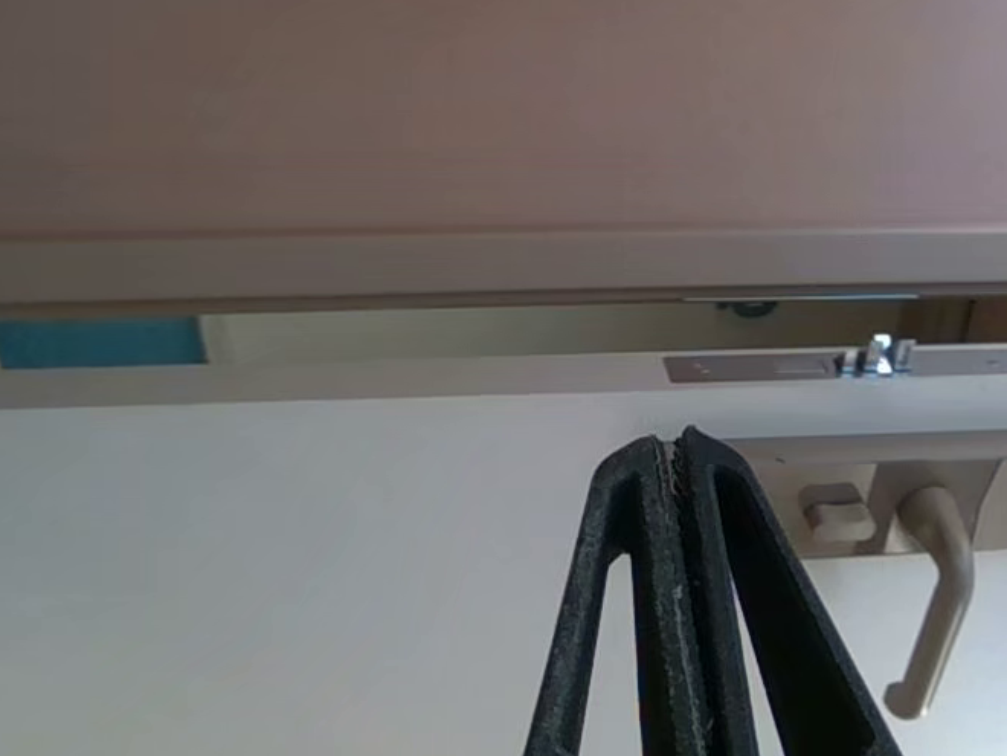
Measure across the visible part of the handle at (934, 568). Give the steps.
True span ~ 13.2 cm
Edge pixels: (924, 714), (941, 485)
Span in pixels = sqrt((941 - 924)**2 + (714 - 485)**2) = 230 px
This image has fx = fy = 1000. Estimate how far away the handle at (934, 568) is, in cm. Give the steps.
Distance from the camera = focal length * true span / span in pixels = 1000 * 13.2 / 230 = 57.4 cm
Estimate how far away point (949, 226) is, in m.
0.62
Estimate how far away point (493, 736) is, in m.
0.65
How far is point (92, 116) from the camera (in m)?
0.52
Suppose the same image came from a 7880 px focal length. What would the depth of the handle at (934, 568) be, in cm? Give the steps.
Distance from the camera = focal length * true span / span in pixels = 7880 * 13.2 / 230 = 452.2 cm
